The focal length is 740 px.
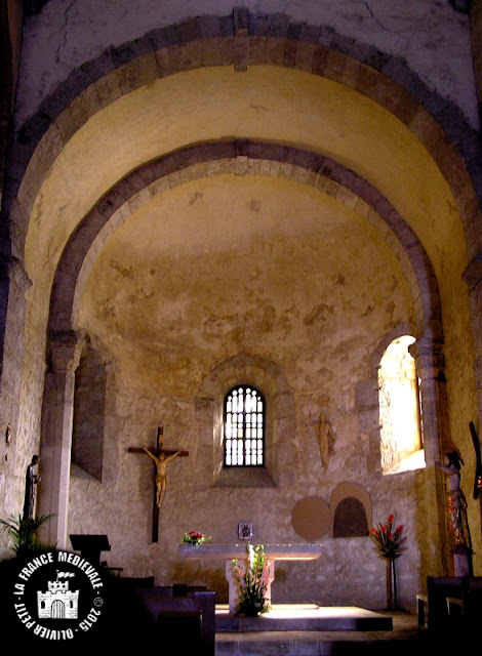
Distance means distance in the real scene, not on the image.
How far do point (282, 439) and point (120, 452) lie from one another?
3.08 m

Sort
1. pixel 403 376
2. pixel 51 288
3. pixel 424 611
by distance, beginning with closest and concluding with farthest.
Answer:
pixel 424 611 → pixel 51 288 → pixel 403 376

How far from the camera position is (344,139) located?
464 inches

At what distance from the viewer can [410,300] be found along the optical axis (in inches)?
496

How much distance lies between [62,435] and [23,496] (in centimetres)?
122

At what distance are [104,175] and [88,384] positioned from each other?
408cm

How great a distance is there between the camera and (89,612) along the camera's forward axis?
17.0 feet

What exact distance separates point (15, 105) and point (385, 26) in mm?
4937

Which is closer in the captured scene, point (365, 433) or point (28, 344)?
point (28, 344)

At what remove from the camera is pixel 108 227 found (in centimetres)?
1205

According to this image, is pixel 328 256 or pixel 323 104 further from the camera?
pixel 328 256

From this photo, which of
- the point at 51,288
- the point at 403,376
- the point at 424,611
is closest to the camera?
the point at 424,611

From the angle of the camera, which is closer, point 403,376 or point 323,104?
point 323,104

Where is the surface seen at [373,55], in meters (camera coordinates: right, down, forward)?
(1.74, -3.57, 9.74)

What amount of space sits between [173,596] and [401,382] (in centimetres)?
785

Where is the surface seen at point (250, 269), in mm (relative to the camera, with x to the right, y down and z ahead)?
(196, -1185, 14914)

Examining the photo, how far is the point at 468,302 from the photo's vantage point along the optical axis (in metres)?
10.4

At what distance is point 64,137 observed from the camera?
9.58 metres

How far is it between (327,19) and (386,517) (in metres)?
8.05

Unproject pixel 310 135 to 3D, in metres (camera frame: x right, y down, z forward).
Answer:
(1.13, -3.14, 12.11)

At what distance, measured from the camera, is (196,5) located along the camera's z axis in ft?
32.5

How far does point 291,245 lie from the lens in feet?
48.0

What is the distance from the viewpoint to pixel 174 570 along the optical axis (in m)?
13.4
